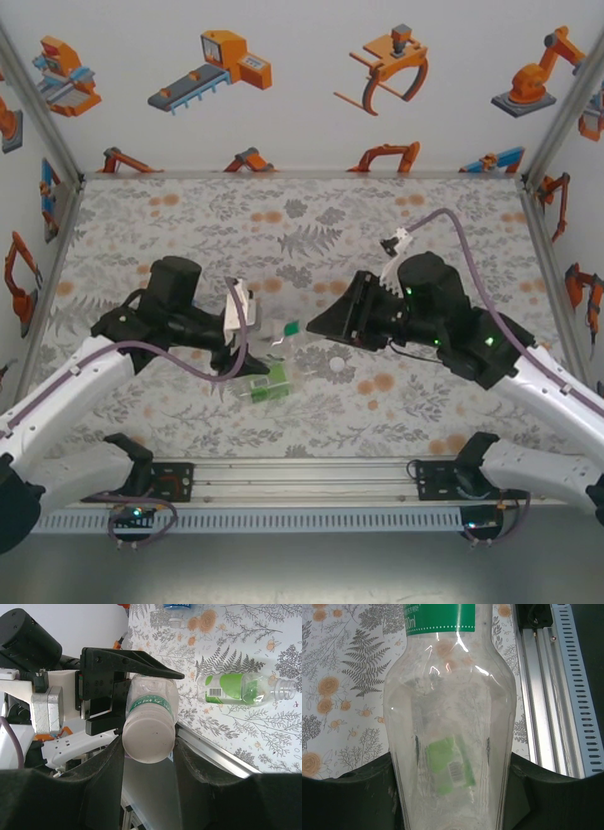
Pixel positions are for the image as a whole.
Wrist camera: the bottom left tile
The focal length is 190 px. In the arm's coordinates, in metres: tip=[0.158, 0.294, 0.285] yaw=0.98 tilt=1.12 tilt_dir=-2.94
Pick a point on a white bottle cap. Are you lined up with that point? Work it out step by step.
White bottle cap: pixel (147, 740)
Going straight down, the gripper lands at: (149, 740)
Error right in the image ≈ 0.010 m
Error up in the image ≈ 0.003 m
Image right, in the arm's axes = (cos(yaw), sin(yaw)) = (cos(0.98), sin(0.98)) = (0.557, 0.830)
Image up, in the arm's axes = (-sin(yaw), cos(yaw)) = (-0.830, 0.557)
Move = error right × image right + error up × image up = 0.010 × (0.557, 0.830) + 0.003 × (-0.830, 0.557) = (0.003, 0.010) m
Target = tip + move = (0.158, 0.294) + (0.003, 0.010) = (0.161, 0.304) m
Distance to move = √(0.003² + 0.010²) = 0.010 m
Lined up (within 0.02 m)? 0.010 < 0.02, so yes
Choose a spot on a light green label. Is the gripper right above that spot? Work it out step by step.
Light green label: pixel (239, 689)
Going straight down, the gripper lands at: (149, 740)
Error right in the image ≈ -0.055 m, ignoring height (the point only appears right of the landing spot because of the viewpoint)
Error up in the image ≈ 0.035 m
Image right, in the arm's axes = (cos(yaw), sin(yaw)) = (cos(0.98), sin(0.98)) = (0.557, 0.830)
Image up, in the arm's axes = (-sin(yaw), cos(yaw)) = (-0.830, 0.557)
Move = error right × image right + error up × image up = -0.055 × (0.557, 0.830) + 0.035 × (-0.830, 0.557) = (-0.060, -0.026) m
Target = tip + move = (0.158, 0.294) + (-0.060, -0.026) = (0.098, 0.268) m
Distance to move = √((-0.060)² + (-0.026)²) = 0.065 m
Lined up (within 0.02 m)? 0.065 ≥ 0.02, so no
